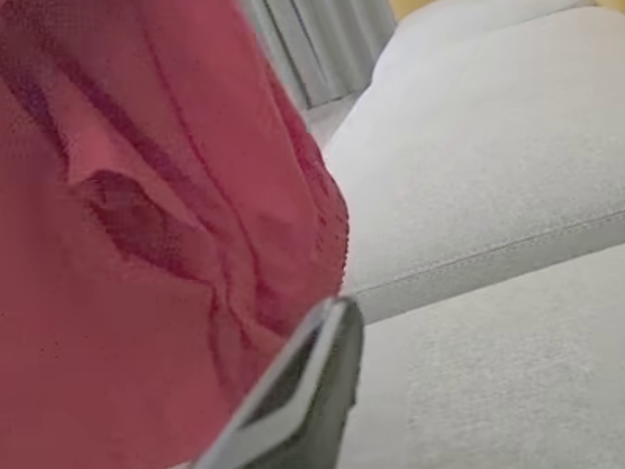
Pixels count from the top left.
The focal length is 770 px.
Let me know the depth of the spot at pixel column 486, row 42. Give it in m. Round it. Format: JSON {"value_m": 1.41}
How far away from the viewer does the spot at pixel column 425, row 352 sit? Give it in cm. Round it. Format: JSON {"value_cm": 40}
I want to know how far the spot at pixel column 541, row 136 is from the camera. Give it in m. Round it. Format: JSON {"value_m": 0.72}
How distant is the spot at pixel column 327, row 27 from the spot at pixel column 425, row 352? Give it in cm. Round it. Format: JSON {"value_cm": 350}
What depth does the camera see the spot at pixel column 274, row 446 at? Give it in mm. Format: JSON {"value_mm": 85}
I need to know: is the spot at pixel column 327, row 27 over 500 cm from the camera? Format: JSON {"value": false}
